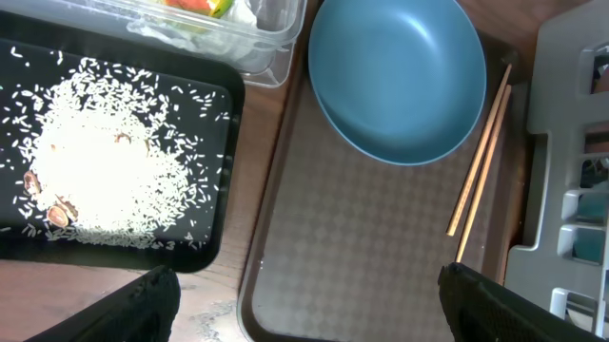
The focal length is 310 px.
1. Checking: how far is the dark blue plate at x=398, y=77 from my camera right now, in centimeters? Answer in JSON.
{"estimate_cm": 36.3}
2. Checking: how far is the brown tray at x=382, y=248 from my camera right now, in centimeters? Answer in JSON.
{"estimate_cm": 35.0}
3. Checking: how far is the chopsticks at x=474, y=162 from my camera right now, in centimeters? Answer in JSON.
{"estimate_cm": 38.4}
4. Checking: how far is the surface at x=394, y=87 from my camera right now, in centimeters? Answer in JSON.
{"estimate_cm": 36.1}
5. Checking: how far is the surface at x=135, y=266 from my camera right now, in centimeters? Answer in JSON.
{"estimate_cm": 27.3}
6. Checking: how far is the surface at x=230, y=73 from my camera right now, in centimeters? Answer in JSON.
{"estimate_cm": 29.3}
